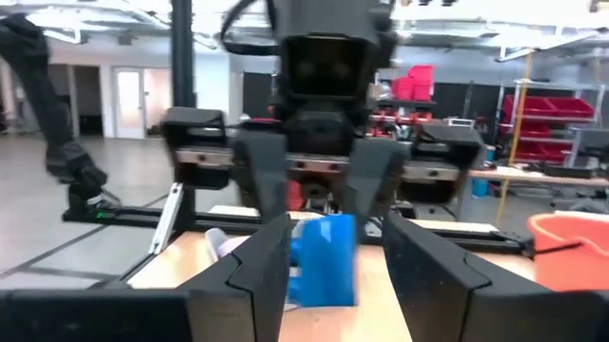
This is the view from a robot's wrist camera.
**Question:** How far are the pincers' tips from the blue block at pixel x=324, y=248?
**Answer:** 1.0 cm

